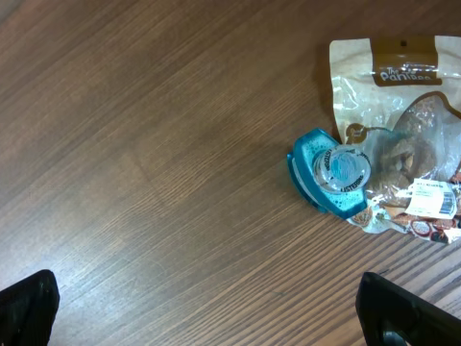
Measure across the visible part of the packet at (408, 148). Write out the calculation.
Real size ≈ 21.6 cm
Edge pixels: (402, 38), (414, 235)
Size in the image = √((414 - 402)² + (235 - 38)²) = 197 px
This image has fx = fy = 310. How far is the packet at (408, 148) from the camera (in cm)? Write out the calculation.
Depth = focal length · real size / size in the image = 310 · 21.6 / 197 = 34.0 cm
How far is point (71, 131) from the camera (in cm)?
43.5
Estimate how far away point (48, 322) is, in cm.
9.1
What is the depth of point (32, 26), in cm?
45.9
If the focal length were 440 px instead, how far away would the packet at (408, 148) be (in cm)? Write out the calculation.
Depth = focal length · real size / size in the image = 440 · 21.6 / 197 = 48.2 cm
